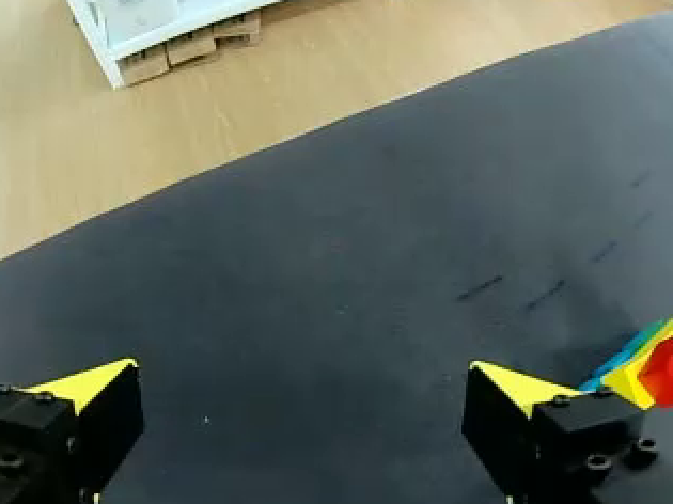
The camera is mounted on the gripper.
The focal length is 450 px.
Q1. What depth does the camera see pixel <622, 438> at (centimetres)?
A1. 6.7 centimetres

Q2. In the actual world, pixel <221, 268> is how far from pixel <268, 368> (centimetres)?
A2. 8.5 centimetres

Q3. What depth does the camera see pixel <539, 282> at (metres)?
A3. 0.329 metres

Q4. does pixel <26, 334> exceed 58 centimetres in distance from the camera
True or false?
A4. false

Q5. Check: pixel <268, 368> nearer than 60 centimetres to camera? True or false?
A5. true

